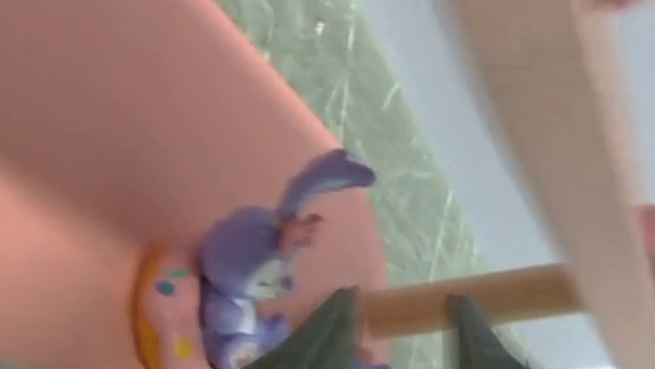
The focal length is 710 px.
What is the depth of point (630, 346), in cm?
15.9
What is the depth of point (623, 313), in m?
0.14
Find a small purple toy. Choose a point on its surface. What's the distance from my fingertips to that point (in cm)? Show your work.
Where the fingertips would meet: pixel (399, 307), depth ~ 14.9 cm
Small purple toy: pixel (246, 254), depth ~ 23.0 cm
Forward = object depth - fingertip depth = 23.0 - 14.9 = 8.1 cm
Right of the fingertips ~ -5.3 cm
Down from the fingertips ~ -0.8 cm
Total distance = sqrt(forward**2 + right**2 + down**2) = sqrt(8.1**2 + (-5.3)**2 + (-0.8)**2) = 9.7 cm
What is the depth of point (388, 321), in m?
0.41
